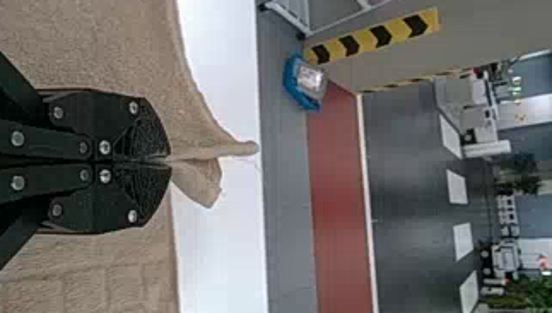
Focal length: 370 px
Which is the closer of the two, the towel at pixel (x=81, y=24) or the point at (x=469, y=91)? towel at pixel (x=81, y=24)
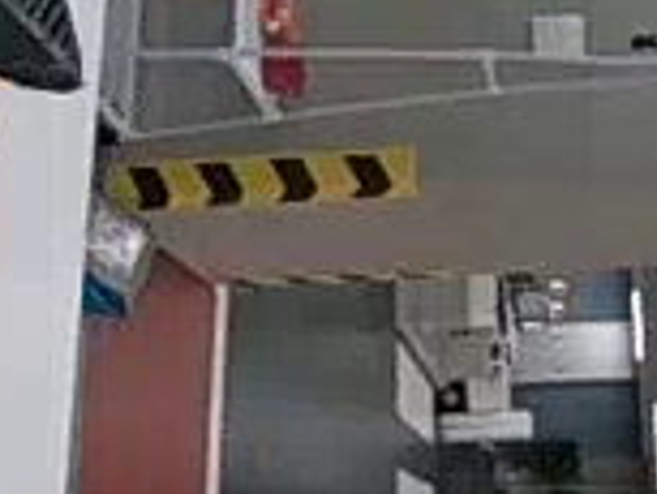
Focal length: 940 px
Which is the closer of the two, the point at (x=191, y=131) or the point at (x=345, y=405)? point at (x=191, y=131)
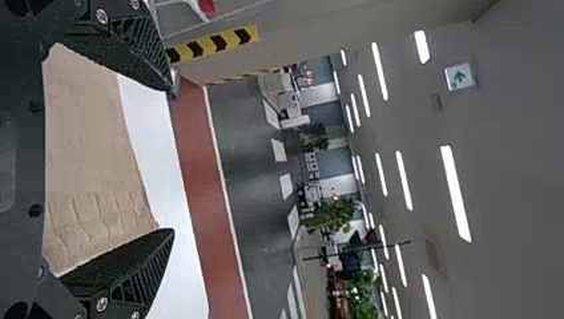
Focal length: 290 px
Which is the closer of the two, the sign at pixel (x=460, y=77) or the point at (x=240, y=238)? sign at pixel (x=460, y=77)
